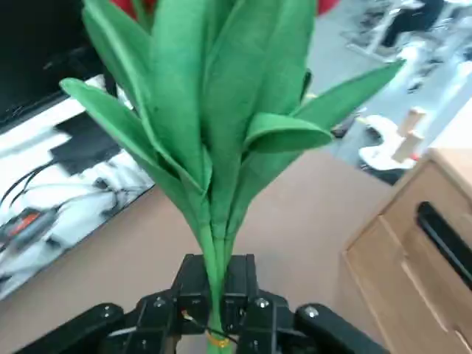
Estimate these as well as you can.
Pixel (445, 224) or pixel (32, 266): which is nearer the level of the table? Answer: Pixel (32, 266)
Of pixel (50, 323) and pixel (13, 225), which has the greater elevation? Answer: Pixel (13, 225)
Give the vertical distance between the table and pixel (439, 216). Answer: Approximately 0.262 m
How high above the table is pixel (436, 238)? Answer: Approximately 0.254 m
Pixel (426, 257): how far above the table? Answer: Approximately 0.195 m
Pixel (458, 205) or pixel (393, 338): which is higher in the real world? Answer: Pixel (458, 205)
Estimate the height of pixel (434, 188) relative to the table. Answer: Approximately 0.283 m
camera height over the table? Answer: Approximately 0.548 m
